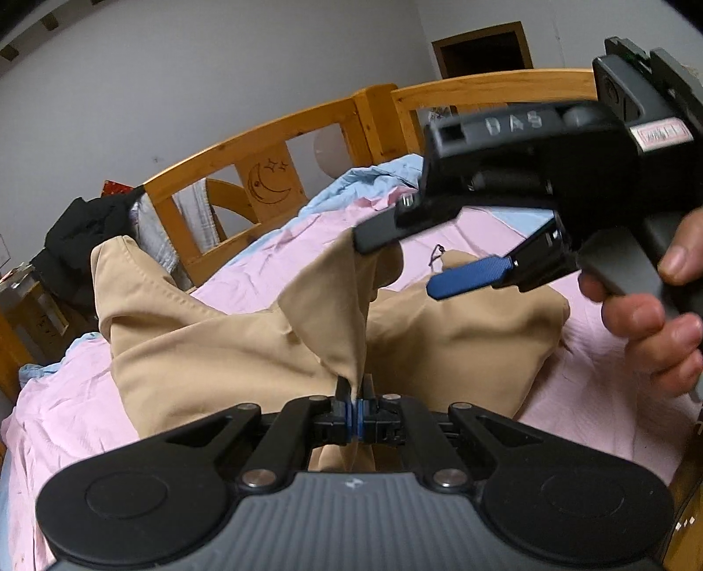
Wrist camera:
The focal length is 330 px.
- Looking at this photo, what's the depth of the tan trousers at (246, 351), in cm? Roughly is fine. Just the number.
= 16
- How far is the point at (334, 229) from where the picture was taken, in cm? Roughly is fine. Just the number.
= 57
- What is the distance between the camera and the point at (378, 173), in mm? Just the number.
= 648
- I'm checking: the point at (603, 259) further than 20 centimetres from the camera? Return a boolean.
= false
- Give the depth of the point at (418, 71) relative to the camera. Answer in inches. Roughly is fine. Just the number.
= 87
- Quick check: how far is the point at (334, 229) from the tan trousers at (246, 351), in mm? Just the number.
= 438
